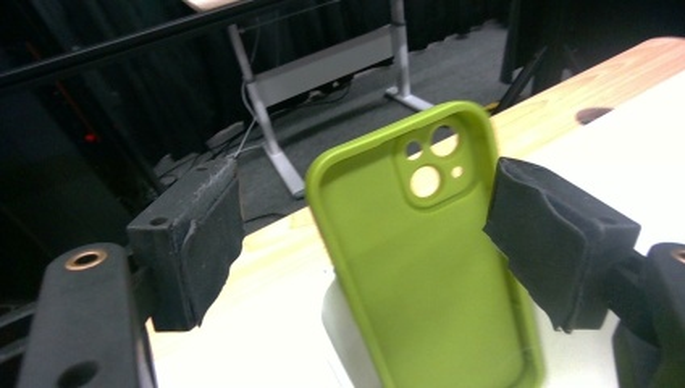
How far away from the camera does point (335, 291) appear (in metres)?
0.144

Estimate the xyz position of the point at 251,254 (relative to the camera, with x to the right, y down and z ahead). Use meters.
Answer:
(-0.083, 0.055, 0.320)

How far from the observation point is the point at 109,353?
0.049 m

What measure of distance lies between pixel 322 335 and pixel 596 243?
9.5 cm

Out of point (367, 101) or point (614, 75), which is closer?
point (614, 75)

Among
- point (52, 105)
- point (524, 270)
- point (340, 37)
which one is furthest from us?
point (340, 37)

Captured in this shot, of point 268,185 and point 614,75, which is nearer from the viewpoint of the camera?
point 614,75

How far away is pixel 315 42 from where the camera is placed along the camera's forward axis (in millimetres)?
1851

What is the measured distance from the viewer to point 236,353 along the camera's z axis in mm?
245

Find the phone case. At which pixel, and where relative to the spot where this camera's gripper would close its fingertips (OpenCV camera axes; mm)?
(428,267), offset (28, 30, 40)

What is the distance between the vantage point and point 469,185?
148 mm

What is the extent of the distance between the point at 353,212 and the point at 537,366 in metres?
0.126

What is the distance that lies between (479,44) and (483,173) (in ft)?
8.016

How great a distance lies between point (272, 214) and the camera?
1415mm

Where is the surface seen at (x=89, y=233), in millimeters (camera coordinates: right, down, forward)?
(-853, 132, 1175)

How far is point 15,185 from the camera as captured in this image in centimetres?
99.4

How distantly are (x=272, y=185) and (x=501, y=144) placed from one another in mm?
1278

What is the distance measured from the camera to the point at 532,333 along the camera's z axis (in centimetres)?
16.7
